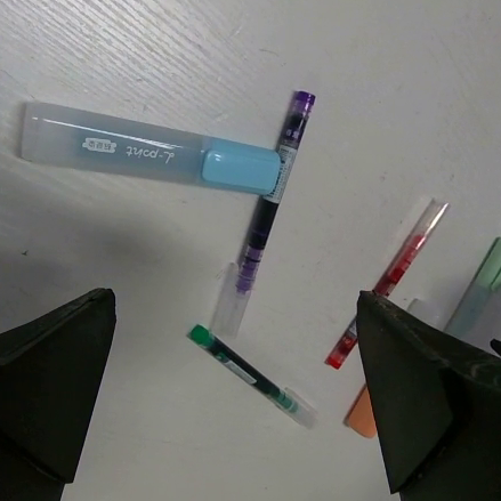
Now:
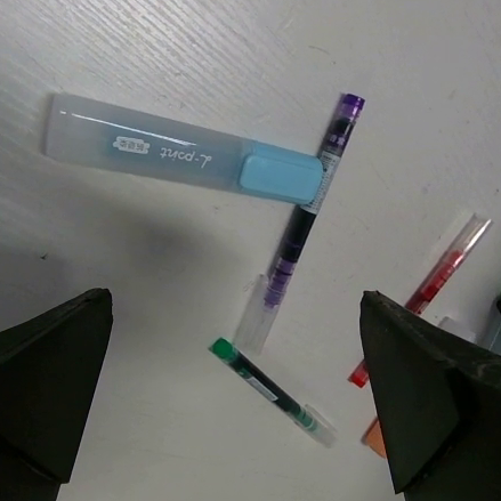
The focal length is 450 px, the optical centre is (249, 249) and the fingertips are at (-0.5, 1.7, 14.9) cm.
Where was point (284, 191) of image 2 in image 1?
[246, 182]
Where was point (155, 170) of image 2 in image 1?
[123, 167]
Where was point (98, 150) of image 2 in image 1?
[69, 150]
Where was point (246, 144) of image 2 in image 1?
[206, 141]
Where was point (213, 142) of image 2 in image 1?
[176, 139]
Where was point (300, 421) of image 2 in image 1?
[280, 403]
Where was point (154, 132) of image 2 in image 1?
[120, 133]
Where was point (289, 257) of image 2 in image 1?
[256, 245]
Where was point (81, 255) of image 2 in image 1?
[60, 251]
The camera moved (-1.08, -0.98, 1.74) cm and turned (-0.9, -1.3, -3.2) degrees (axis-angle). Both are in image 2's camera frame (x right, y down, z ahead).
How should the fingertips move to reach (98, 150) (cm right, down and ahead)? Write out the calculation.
In image 1: (69, 150)
Lens distortion: small
Corrected for the turn = (69, 150) rotated by (0.9, 1.3, 3.2) degrees = (86, 134)
Parallax in y = 134 - 150 = -16 px
Pixels from centre = 134 - 249 = -115 px
Depth = (focal length * move down - pixels from centre * move ahead) / parallax = (450 * (-0.98) - (-115) * 1.74) / (-16) = (-441 - (-200.1)) / (-16) = -240.9 / (-16) = 15.1 cm
Right of the camera = (x - centre x) * depth / focal length = (98 - 249) * 15.1 / 450 = -5.1 cm
Down from the camera = (y - centre y) * depth / focal length = (150 - 249) * 15.1 / 450 = -3.3 cm
Offset = (right, down, depth) - fingertips = (-5.1, -3.3, 15.1) - (-0.5, 1.7, 14.9) = (-4.6, -5.0, 0.2) cm
Between the fingers? no
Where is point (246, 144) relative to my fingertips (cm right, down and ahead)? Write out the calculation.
In image 1: (206, 141)
Lens distortion: small
Corrected for the turn = (206, 141) rotated by (0.9, 1.3, 3.2) degrees = (222, 132)
Parallax in x = 222 - 246 = -24 px
Pixels from centre = 222 - 249 = -27 px
Depth = (focal length * move right - pixels from centre * move ahead) / parallax = (450 * (-1.08) - (-27) * 1.74) / (-24) = (-486 - (-46.98)) / (-24) = -439.02 / (-24) = 18.3 cm
Right of the camera = (x - centre x) * depth / focal length = (246 - 249) * 18.3 / 450 = -0.1 cm
Down from the camera = (y - centre y) * depth / focal length = (144 - 249) * 18.3 / 450 = -4.3 cm
Offset = (right, down, depth) - fingertips = (-0.1, -4.3, 18.3) - (-0.5, 1.7, 14.9) = (0.4, -6.0, 3.4) cm
Between the fingers? no
